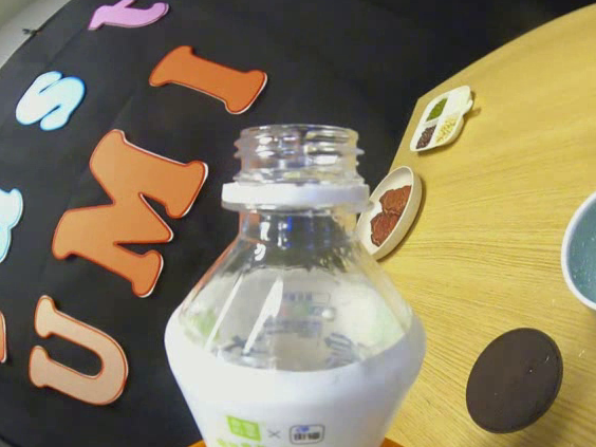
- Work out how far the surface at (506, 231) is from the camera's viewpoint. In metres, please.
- Maybe 0.360m.
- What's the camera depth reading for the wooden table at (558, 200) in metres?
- Somewhere near 0.296m.
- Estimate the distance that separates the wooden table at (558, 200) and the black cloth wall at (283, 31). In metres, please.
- I'd say 0.844m.
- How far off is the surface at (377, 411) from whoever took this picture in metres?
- 0.063m or so.
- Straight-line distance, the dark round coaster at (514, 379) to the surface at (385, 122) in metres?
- Roughly 0.748m in a straight line.
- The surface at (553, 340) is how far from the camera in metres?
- 0.225m from the camera.
